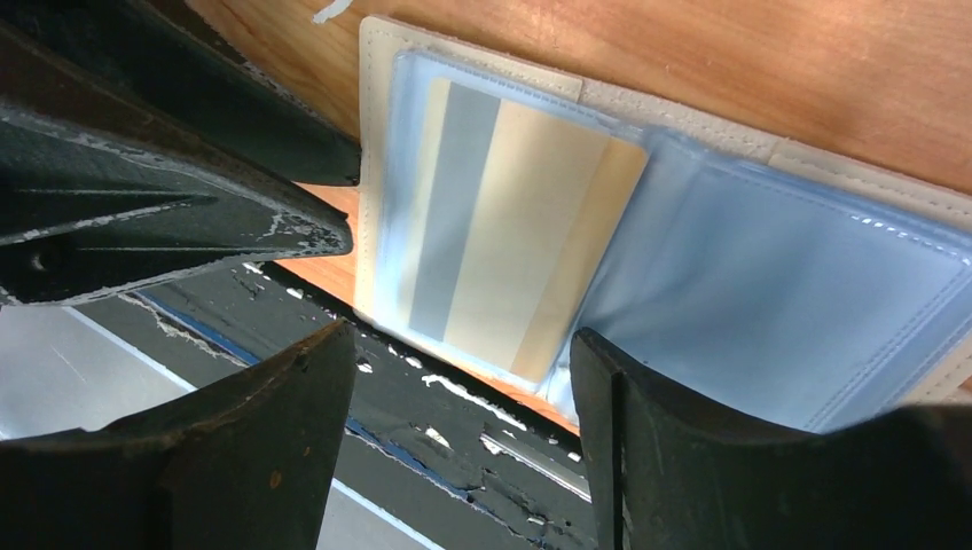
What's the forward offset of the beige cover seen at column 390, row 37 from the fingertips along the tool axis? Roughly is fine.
Ignoring sideways offset, the beige cover seen at column 390, row 37 is ahead of the fingertips along the gripper's axis by 48 mm.
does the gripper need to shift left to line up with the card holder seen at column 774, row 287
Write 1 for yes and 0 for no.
0
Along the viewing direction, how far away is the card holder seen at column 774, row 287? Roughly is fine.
From the viewpoint of this photo, the card holder seen at column 774, row 287 is 120 mm away.
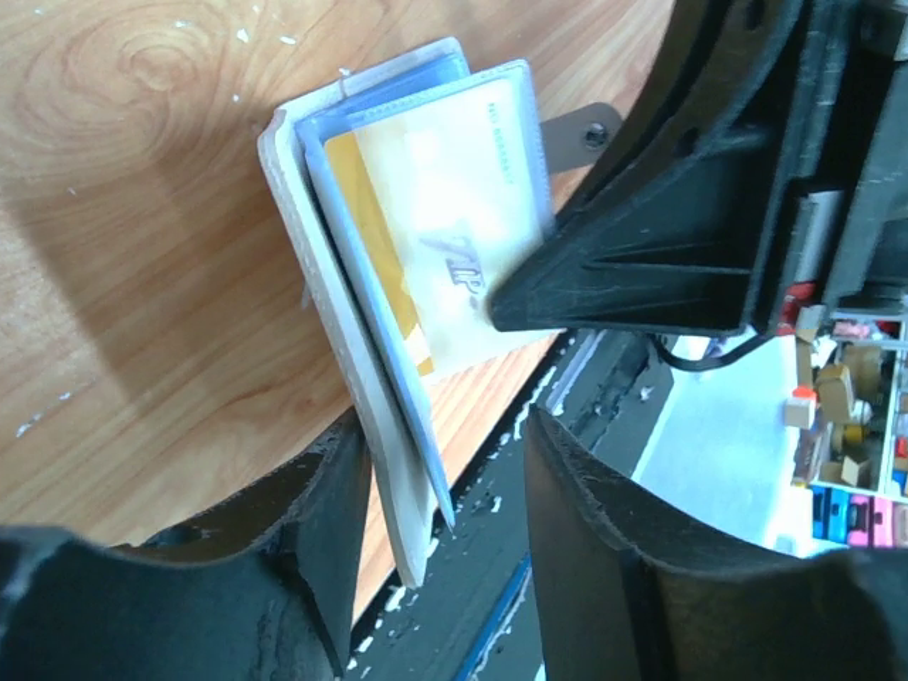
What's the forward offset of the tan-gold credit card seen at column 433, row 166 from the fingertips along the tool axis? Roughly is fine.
Ignoring sideways offset, the tan-gold credit card is ahead of the fingertips along the gripper's axis by 61 mm.
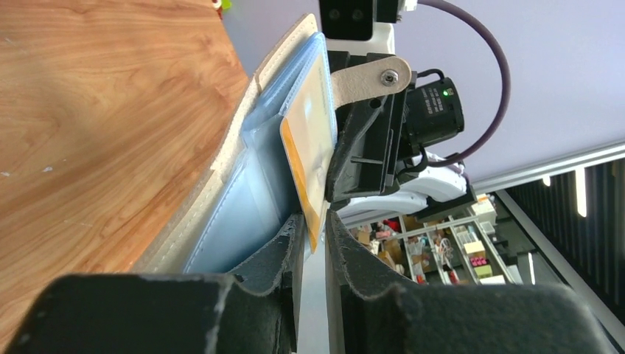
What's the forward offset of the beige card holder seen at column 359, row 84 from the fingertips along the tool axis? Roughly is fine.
Ignoring sideways offset, the beige card holder is ahead of the fingertips along the gripper's axis by 75 mm.
